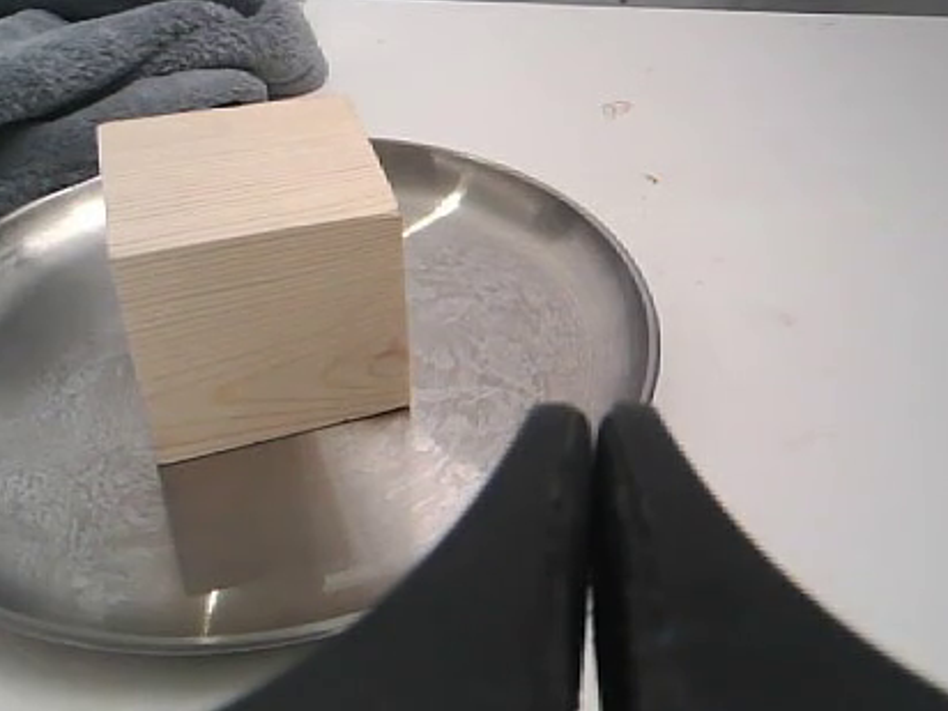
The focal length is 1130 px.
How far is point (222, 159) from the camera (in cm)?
36.0
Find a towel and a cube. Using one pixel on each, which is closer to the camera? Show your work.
Towel: pixel (5, 42), depth: about 46.1 cm
Cube: pixel (249, 215), depth: about 33.5 cm
Compare the depths: 33.5 < 46.1
Closer to the camera: cube
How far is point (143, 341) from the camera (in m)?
0.332
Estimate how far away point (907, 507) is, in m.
0.363
